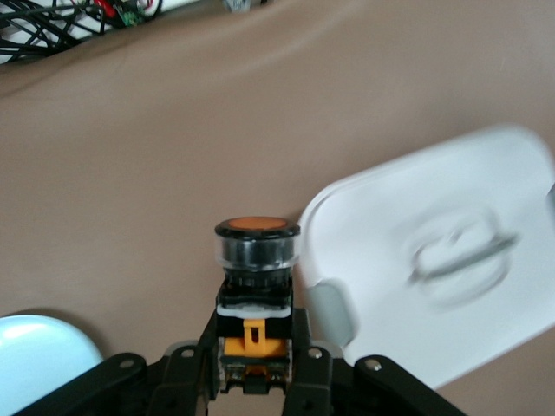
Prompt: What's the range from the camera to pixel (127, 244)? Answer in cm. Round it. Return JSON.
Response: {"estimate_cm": 43}

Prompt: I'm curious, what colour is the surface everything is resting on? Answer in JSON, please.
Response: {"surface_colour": "tan"}

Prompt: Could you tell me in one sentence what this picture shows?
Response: A black gripper holds a small push-button-like part with an orange top above a tan surface, with a white lidded container, a pale blue round object and some dark wires nearby.

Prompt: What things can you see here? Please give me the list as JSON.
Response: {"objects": ["black gripper", "push-button-like part", "white container with a handle on its lid", "pale blue round object", "tangle of dark wires", "tan surface"]}

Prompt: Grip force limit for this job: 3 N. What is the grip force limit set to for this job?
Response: 3 N

